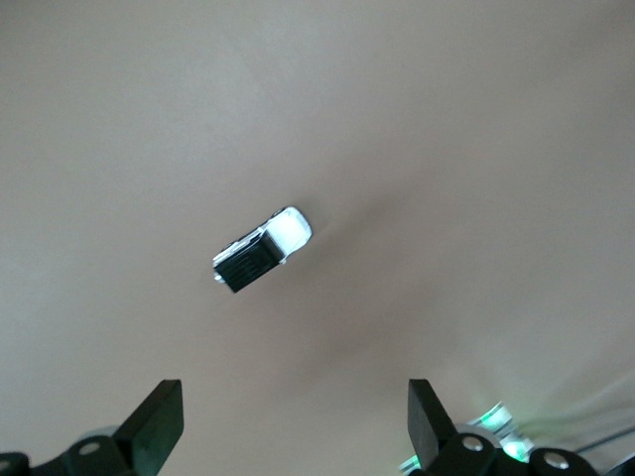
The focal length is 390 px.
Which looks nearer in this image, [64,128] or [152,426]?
[152,426]

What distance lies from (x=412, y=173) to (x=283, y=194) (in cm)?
17.0

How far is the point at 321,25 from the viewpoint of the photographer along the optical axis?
17.44 inches

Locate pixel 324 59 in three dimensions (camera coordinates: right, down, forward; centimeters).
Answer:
(0.5, -21.6, 45.4)

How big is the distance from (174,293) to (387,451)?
0.425 metres

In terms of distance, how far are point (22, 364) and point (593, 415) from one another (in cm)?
88.6

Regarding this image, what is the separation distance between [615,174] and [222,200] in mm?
532

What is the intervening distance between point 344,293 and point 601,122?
40.8 centimetres

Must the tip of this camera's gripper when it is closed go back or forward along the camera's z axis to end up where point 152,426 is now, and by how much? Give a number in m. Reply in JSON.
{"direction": "back", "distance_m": 0.041}

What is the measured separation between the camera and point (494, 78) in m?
0.475

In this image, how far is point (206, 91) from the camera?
45.2cm

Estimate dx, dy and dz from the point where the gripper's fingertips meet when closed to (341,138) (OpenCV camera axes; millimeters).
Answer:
(37, -192, 316)

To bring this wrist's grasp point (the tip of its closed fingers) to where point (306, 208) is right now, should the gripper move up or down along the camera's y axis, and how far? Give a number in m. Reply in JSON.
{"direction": "up", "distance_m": 0.106}

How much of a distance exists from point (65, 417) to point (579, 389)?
797 millimetres

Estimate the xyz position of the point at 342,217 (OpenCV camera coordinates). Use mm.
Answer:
(29, -33, 509)

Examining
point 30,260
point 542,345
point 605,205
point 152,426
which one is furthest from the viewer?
point 542,345

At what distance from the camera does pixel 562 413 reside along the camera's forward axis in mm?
632

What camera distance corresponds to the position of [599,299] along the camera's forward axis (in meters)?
0.576

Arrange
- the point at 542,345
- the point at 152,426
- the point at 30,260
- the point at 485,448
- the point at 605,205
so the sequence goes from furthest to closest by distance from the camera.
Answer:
the point at 542,345, the point at 605,205, the point at 30,260, the point at 152,426, the point at 485,448

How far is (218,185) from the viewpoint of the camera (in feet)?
1.591

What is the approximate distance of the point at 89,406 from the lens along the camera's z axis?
55.4cm

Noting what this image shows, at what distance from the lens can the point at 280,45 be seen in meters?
0.445

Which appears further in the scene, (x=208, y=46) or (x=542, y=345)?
(x=542, y=345)

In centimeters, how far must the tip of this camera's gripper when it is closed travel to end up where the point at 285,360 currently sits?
41.4

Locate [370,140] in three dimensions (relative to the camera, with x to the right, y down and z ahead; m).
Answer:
(0.063, -0.129, 0.484)

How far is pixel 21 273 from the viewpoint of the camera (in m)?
0.494
